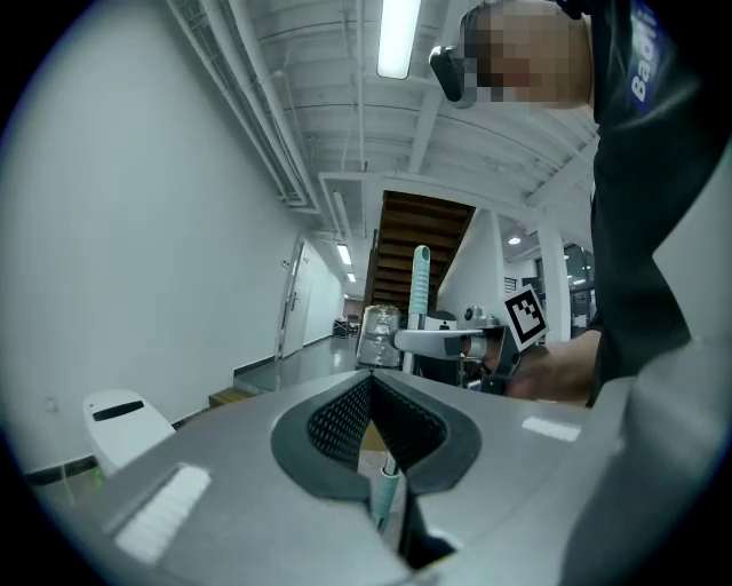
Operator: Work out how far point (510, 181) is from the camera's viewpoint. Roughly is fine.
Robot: 1.5 m.
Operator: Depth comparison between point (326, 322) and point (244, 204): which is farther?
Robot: Point (326, 322).
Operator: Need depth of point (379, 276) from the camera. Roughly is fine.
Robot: 2.9 m.
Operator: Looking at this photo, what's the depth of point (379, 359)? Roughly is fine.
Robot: 2.2 m.
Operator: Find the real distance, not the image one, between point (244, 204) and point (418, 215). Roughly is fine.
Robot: 2.1 m.
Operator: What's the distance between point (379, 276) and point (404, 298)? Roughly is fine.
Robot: 0.7 m.
